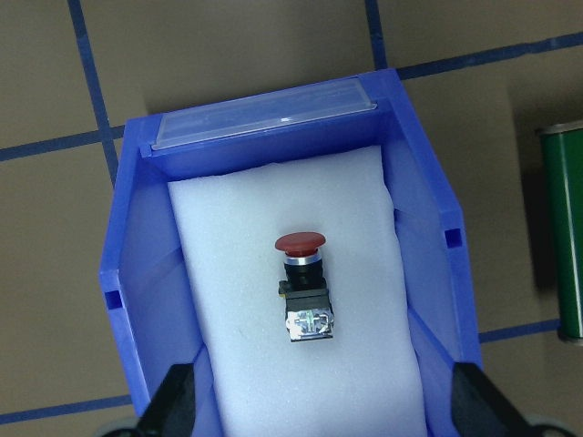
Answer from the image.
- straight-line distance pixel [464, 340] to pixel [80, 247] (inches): 12
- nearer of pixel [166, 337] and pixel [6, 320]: pixel [166, 337]
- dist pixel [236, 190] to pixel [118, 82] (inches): 5
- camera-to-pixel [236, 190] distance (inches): 13
